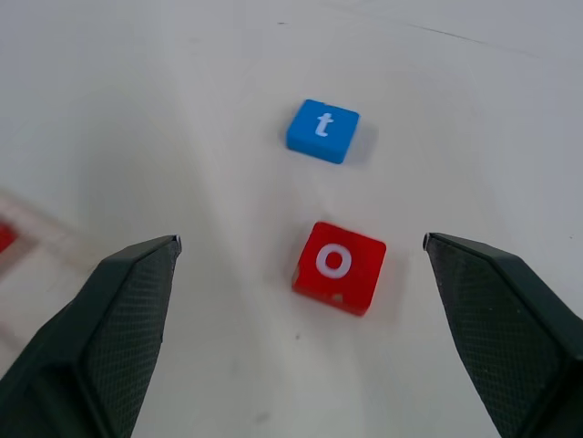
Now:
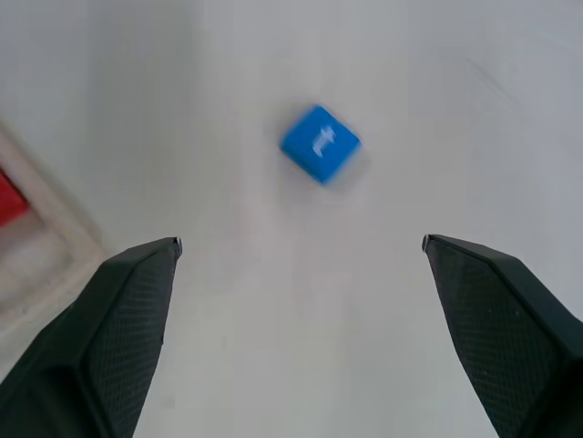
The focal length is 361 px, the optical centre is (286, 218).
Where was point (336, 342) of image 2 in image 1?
[402, 285]
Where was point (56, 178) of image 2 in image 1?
[74, 226]
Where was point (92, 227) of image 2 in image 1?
hidden
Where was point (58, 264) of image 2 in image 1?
hidden
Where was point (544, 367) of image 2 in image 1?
on the gripper
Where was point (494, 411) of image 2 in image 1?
on the gripper
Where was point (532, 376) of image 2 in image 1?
on the gripper
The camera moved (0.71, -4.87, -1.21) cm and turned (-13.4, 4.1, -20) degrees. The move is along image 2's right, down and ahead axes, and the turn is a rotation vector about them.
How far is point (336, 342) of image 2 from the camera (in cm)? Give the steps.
Same point in image 1: (402, 285)
Lens distortion: small
Without the rotation = (402, 285) rotated by (13.4, -4.1, 20) degrees = (358, 231)
Disparity in y = 231 − 342 = -111 px
Pixels from centre = 231 − 218 = 13 px
Depth = (focal length × move down − pixels from centre × move ahead) ÷ disparity = (361 × (-4.87) − 13 × (-1.21)) ÷ (-111) = (-1758.07 − (-15.73)) ÷ (-111) = -1742.34 ÷ (-111) = 15.7 cm
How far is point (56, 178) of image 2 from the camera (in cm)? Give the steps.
Same point in image 1: (74, 226)
Lens distortion: small
Without the rotation = (74, 226) rotated by (13.4, -4.1, 20) degrees = (53, 54)
Disparity in y = 54 − 178 = -124 px
Pixels from centre = 54 − 218 = -164 px
Depth = (focal length × move down − pixels from centre × move ahead) ÷ disparity = (361 × (-4.87) − (-164) × (-1.21)) ÷ (-124) = (-1758.07 − 198.44) ÷ (-124) = -1956.51 ÷ (-124) = 15.8 cm
